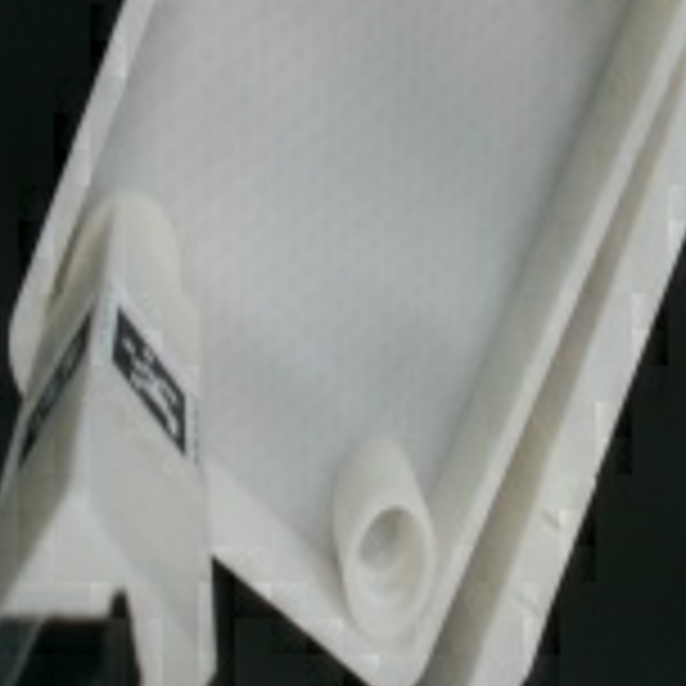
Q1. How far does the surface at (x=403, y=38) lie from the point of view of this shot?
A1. about 24.3 centimetres

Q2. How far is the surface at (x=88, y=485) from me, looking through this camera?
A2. about 12.7 centimetres

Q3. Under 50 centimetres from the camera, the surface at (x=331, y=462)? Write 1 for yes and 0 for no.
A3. 1

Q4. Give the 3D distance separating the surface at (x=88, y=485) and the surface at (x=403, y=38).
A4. about 15.2 centimetres

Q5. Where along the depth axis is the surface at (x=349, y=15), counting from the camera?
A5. about 23.8 centimetres

